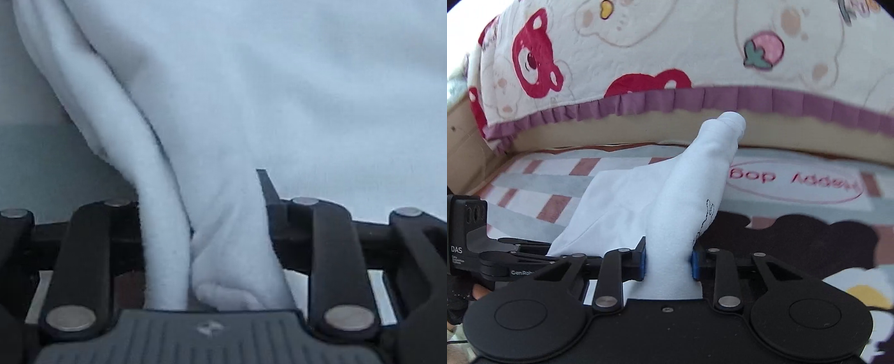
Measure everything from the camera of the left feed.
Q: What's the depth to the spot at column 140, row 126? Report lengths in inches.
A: 5.3in
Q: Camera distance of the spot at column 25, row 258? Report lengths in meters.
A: 0.091m
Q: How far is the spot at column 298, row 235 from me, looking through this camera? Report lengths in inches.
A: 4.4in
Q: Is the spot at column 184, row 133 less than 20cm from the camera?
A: yes
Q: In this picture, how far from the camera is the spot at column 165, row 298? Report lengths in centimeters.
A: 11.1cm
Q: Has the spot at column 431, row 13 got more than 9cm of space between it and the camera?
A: yes
